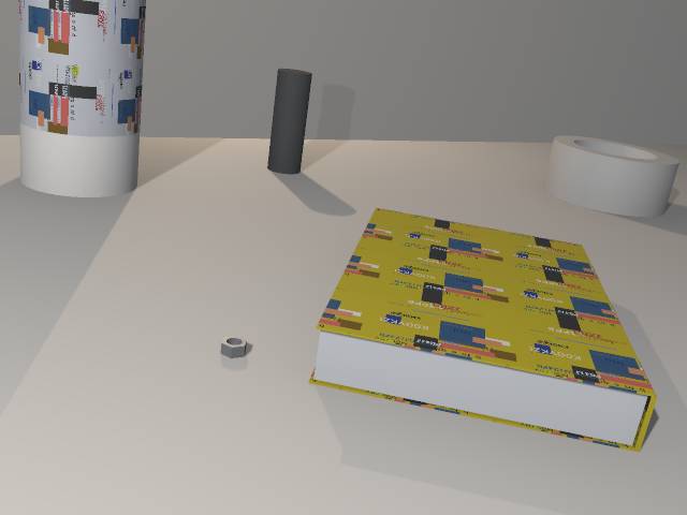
In camera coordinates, the nut seen at (233,347) has a depth of 295 millimetres.
From the camera, the cylinder seen at (289,120) is more distant than the book seen at (483,330) by 296 millimetres.
The depth of pixel (517,243) exceeds that of pixel (409,288) by 93 millimetres.
